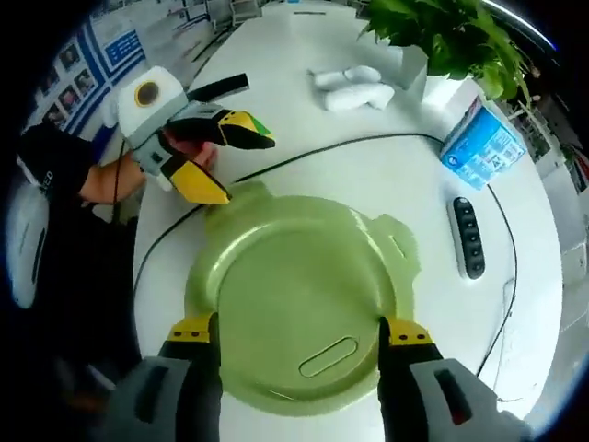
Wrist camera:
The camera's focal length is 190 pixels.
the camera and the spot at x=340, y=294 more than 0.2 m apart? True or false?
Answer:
false
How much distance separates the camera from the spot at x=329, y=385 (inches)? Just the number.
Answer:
4.0
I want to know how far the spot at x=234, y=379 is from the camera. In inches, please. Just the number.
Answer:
3.7
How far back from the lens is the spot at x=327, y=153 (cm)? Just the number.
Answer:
24.6
